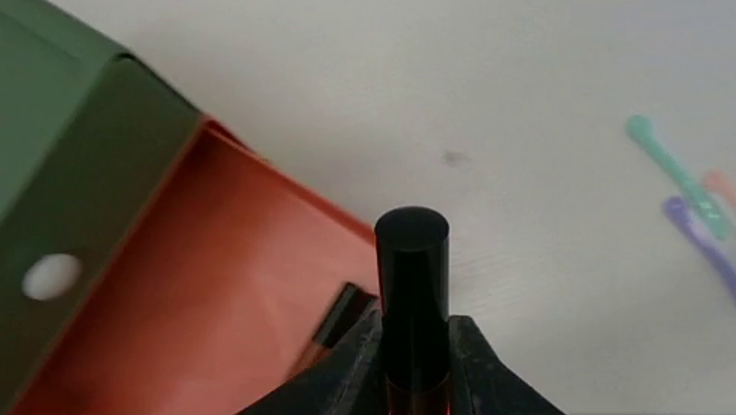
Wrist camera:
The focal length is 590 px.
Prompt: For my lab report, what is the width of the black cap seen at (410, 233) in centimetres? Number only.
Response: 1.4

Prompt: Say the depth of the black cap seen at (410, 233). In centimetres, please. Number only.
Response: 11.4

